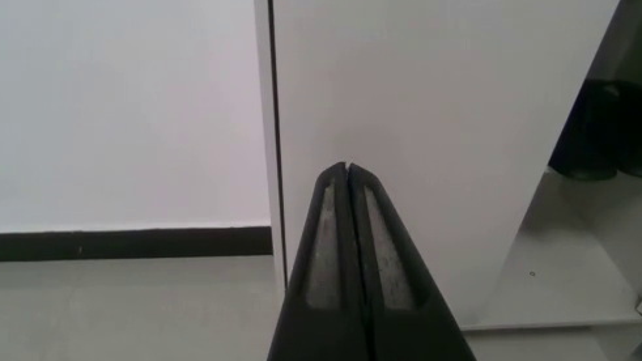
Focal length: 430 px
depth of the spot at (540, 276)
Report lengths in inches.
Answer:
~27.4 inches.
Who's closer to the camera, the spot at (483, 233) or the spot at (228, 284)?
Answer:
The spot at (483, 233).
i need the depth for the spot at (26, 301)
Report lengths in inches.
Answer:
~32.1 inches.
Estimate the distance from the camera to the spot at (628, 89). Report lengths in inches.
Answer:
~23.7 inches.
How far does the camera sit from the spot at (3, 28) in inches?
Answer:
~24.2 inches.
